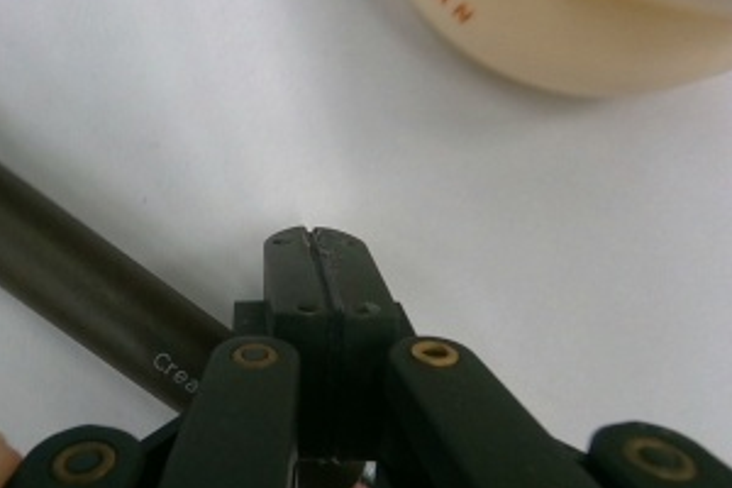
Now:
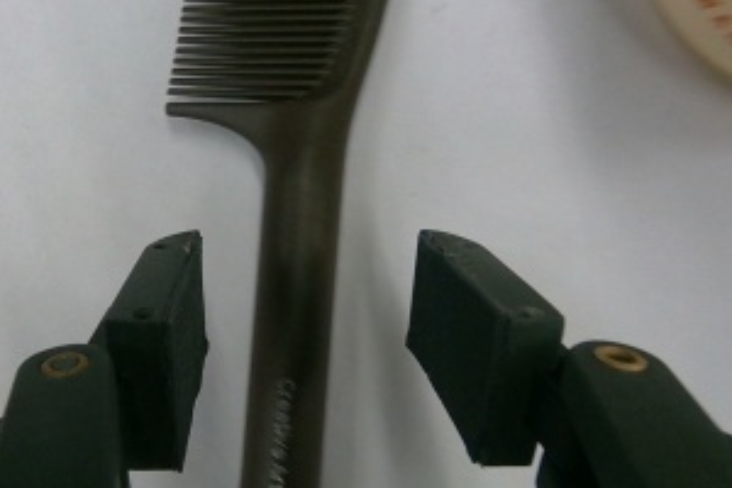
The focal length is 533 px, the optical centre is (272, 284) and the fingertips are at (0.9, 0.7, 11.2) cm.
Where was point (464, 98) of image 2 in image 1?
[199, 85]
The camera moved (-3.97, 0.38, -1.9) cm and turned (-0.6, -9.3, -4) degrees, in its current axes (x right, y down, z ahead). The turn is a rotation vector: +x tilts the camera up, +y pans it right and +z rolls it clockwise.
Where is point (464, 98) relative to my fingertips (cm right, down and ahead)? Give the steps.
Same point in image 1: (199, 85)
Lens distortion: small
Corrected for the turn = (199, 85) rotated by (0.6, 9.3, 4) degrees = (300, 78)
Disparity in x = 300 − 464 = -164 px
Pixels from centre = 300 − 272 = 28 px
Depth = (focal length × move right − pixels from centre × move ahead) ÷ disparity = (533 × (-3.97) − 28 × (-1.9)) ÷ (-164) = (-2116.01 − (-53.2)) ÷ (-164) = -2062.81 ÷ (-164) = 12.6 cm
Right of the camera = (x − centre x) × depth ÷ focal length = (464 − 272) × 12.6 ÷ 533 = 4.5 cm
Down from the camera = (y − centre y) × depth ÷ focal length = (98 − 284) × 12.6 ÷ 533 = -4.4 cm
From the fingertips = (right, down, depth) − fingertips = (4.5, -4.4, 12.6) − (0.9, 0.7, 11.2) = (3.6, -5.1, 1.4) cm
Between the fingers? no
